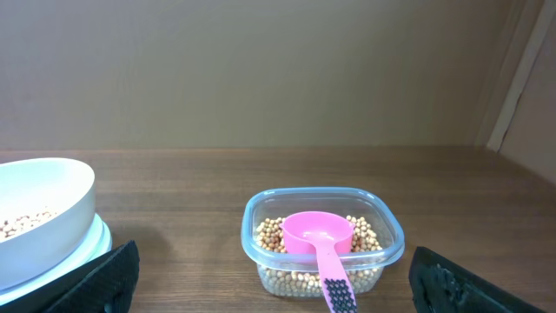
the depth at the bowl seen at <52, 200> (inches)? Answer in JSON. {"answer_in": 13.7}
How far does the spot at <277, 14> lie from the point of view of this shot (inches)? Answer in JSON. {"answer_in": 20.5}
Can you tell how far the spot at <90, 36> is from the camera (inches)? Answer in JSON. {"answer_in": 20.4}
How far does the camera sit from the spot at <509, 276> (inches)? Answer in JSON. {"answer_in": 12.5}
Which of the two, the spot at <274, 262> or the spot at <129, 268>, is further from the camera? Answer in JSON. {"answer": "spot at <274, 262>"}
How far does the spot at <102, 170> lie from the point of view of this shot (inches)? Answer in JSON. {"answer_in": 20.8}
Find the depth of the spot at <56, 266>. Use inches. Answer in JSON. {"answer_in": 10.6}
